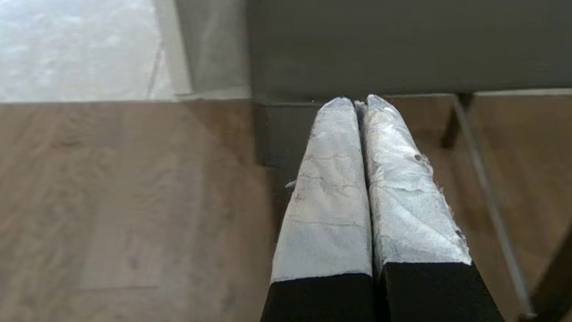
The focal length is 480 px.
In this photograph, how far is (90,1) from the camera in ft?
4.23

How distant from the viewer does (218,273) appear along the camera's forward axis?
802mm

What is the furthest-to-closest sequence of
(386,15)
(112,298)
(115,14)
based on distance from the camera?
(115,14) → (112,298) → (386,15)

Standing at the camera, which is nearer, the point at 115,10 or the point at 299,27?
the point at 299,27

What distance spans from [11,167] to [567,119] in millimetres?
1152

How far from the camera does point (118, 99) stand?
3.450 ft

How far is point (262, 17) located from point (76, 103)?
0.90m

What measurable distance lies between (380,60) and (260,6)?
8.2 centimetres

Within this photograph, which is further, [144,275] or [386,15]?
[144,275]

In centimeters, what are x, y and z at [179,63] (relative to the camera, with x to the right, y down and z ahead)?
(-22.0, -20.5, 100.8)

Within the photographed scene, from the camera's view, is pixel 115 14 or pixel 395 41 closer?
pixel 395 41

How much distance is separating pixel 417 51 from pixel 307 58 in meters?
0.07

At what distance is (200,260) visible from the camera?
32.07 inches

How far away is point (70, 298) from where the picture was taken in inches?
30.51

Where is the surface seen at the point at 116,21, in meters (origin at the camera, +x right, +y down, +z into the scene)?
(-0.433, -0.359, 1.235)

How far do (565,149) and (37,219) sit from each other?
1032 mm

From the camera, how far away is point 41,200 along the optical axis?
88.6 centimetres

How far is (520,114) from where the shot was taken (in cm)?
102.1

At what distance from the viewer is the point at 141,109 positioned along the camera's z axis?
1037mm

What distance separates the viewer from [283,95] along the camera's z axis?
30.1cm

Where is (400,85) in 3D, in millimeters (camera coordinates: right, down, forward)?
(75, -49, 304)

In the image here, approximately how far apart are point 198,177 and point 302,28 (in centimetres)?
68.9

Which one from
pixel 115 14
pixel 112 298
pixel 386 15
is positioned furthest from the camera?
pixel 115 14
